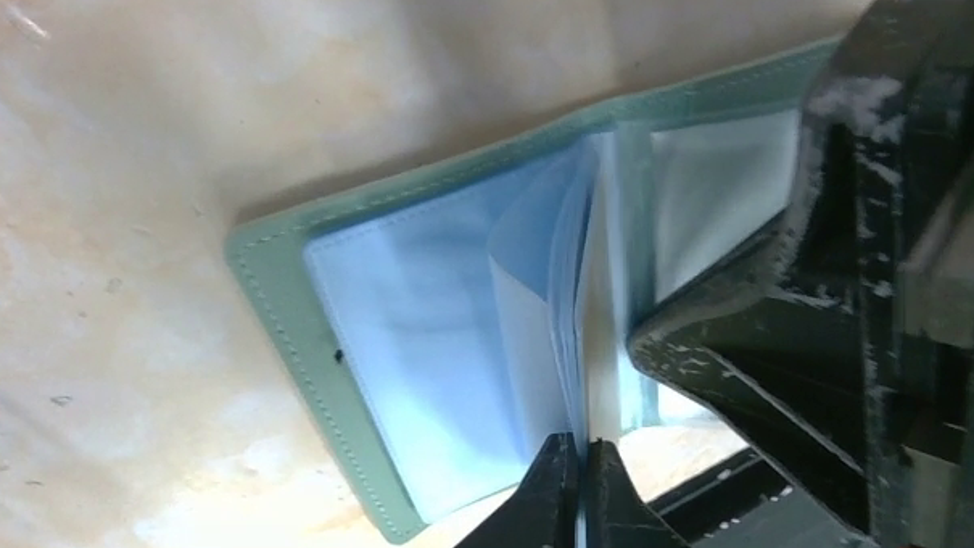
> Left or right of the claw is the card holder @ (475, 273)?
left
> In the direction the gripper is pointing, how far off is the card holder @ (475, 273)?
roughly 1.4 inches
